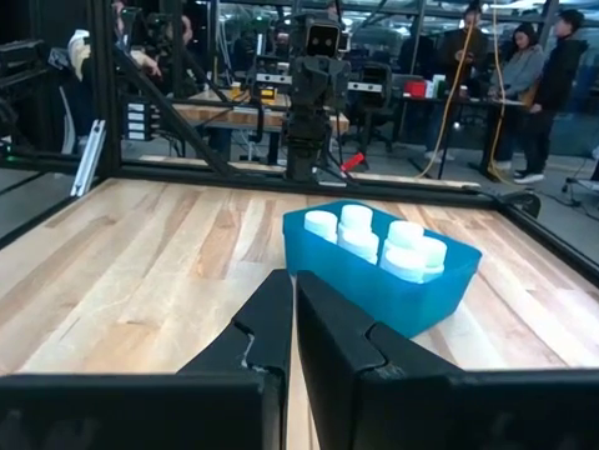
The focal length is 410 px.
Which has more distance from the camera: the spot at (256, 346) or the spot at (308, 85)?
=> The spot at (308, 85)
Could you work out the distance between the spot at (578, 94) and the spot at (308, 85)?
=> Around 5.032 m
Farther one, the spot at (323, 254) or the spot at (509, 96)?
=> The spot at (509, 96)
